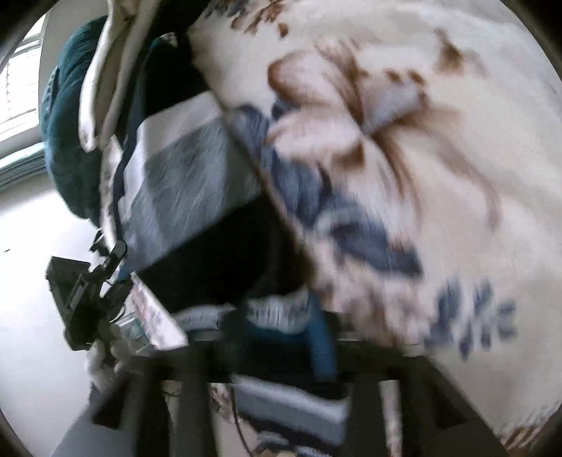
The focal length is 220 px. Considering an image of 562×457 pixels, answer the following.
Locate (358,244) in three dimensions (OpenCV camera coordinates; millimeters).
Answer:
(28, 2, 71)

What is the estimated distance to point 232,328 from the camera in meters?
0.078

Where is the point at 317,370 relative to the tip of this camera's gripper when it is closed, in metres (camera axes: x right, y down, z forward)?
(0.012, 0.006, -0.069)

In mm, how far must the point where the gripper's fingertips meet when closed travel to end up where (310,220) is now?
67

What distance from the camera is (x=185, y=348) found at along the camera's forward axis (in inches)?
2.75

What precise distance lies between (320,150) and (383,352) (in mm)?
75

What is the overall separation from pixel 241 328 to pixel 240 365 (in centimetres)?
1.6

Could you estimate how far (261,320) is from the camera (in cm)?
7.9

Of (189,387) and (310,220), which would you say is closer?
(189,387)

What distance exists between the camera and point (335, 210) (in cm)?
7.3

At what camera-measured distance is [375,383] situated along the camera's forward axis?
5.0cm

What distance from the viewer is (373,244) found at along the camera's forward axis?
67 mm

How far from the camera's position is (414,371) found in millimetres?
51

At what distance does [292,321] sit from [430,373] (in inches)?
2.21

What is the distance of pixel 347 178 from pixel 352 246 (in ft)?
0.077

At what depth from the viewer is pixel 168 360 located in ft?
0.204

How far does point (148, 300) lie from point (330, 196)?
13.06 inches

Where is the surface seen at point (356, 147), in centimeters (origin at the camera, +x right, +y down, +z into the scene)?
(2.6, -3.0, 6.2)

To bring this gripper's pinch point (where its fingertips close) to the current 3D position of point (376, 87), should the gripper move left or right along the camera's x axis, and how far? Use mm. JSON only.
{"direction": "right", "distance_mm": 31}

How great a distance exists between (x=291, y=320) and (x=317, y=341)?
0.013 m

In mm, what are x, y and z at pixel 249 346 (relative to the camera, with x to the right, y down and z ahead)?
(-10, 38, 69)

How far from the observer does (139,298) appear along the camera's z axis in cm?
32.6

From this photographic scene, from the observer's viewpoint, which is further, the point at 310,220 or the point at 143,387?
the point at 310,220
